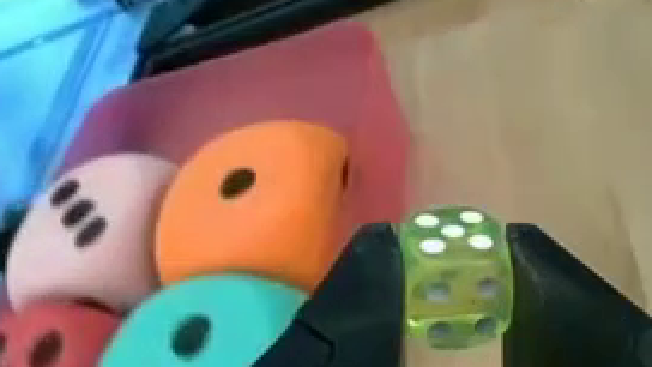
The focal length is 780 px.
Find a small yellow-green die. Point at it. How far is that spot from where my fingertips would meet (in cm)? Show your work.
Where the fingertips would meet: pixel (431, 259), depth ~ 11.0 cm
Small yellow-green die: pixel (456, 253), depth ~ 9.9 cm
Forward = object depth - fingertip depth = 9.9 - 11.0 = -1.1 cm
Right of the fingertips ~ 0.2 cm
Down from the fingertips ~ -0.3 cm
Distance = sqrt(forward**2 + right**2 + down**2) = sqrt((-1.1)**2 + 0.2**2 + (-0.3)**2) = 1.2 cm
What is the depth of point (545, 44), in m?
0.432
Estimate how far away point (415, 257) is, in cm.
9.9
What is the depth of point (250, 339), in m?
0.268
